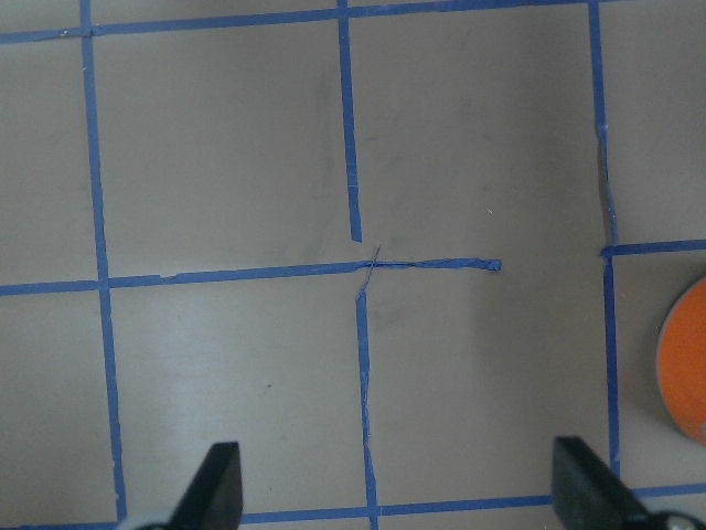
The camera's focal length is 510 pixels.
the depth at pixel (352, 135) (millimetres)? A rough figure will do. Return JSON.
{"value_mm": 484}
Straight-line distance, pixel (257, 233) to pixel (44, 191) (millimetres)? A rough figure will do. Return JSON.
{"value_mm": 207}
From this vantage point, how far off is pixel (72, 69) (millimetres)? A rough figure will do. Return JSON.
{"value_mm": 484}
At what distance from the camera does pixel (629, 348) appear (millimetres)? A rough figure will do. Return JSON.
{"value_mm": 488}
So how far away from us is pixel (44, 191) in this picture (millimetres)? A rough figure will do. Return JSON.
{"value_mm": 487}
Distance of pixel (629, 348) relative to pixel (352, 135) (millimetres)? A rough figure will do. Return JSON.
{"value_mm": 333}
